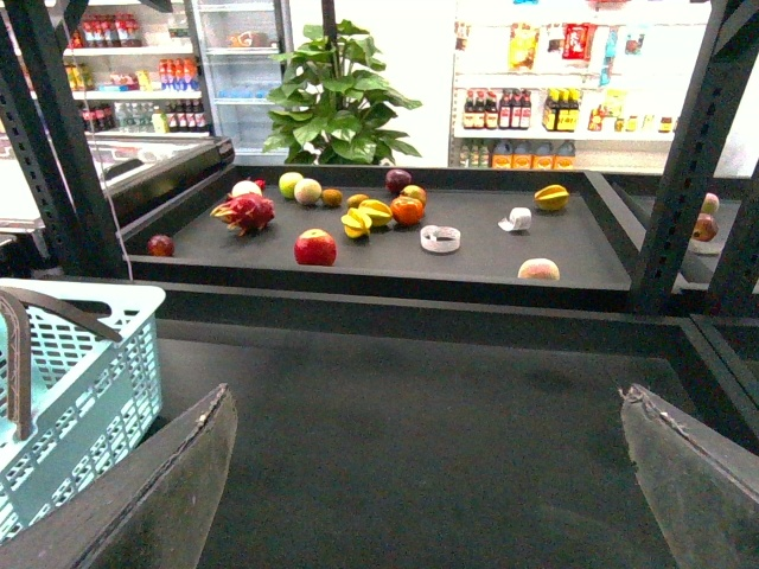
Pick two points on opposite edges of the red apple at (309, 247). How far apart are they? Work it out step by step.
True span ≈ 9.3 cm
Endpoints: (294, 247), (336, 247)
Apparent span = 336 - 294 = 42 px
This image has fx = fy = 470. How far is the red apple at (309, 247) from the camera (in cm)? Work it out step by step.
Distance = focal length × true span / apparent span = 470 × 9.3 / 42 = 104.1 cm
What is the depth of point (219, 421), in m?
0.09
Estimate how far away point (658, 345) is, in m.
0.77
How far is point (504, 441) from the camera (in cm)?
63.8
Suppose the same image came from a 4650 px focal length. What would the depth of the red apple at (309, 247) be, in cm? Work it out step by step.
Distance = focal length × true span / apparent span = 4650 × 9.3 / 42 = 1029.6 cm
